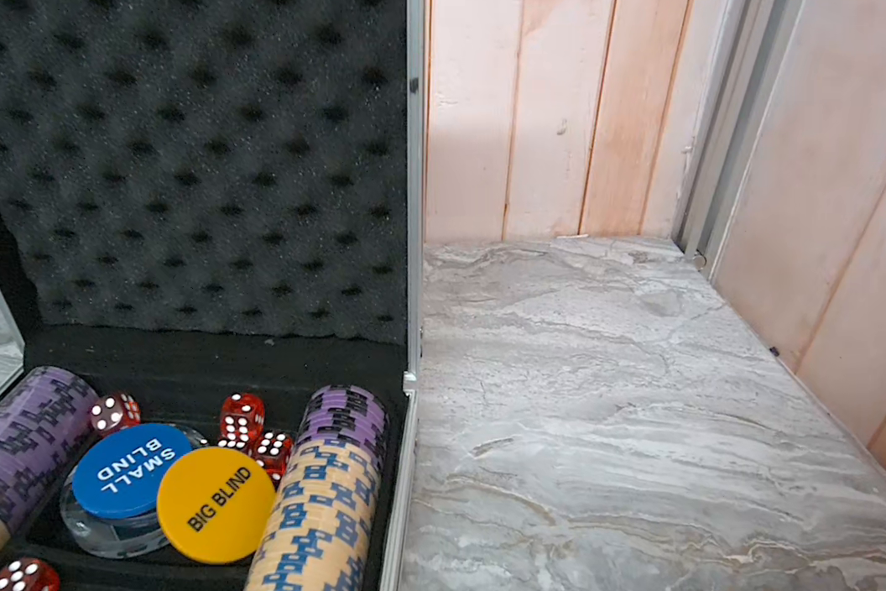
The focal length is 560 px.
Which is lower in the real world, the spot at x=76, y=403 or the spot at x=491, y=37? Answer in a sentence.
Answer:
It's the spot at x=76, y=403.
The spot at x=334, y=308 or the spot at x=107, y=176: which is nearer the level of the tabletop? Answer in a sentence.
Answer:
The spot at x=334, y=308 is lower.
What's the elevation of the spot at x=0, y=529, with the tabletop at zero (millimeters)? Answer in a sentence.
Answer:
It's 32 mm up.
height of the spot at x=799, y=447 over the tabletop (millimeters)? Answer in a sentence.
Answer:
Its height is 0 mm.
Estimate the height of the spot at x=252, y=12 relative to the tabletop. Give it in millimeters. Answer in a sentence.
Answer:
Its height is 181 mm.
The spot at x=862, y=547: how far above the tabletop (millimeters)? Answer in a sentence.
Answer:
It's 0 mm up.
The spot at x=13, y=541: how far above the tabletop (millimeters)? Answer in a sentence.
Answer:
Its height is 27 mm.
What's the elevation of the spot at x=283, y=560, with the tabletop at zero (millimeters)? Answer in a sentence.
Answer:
It's 45 mm up.
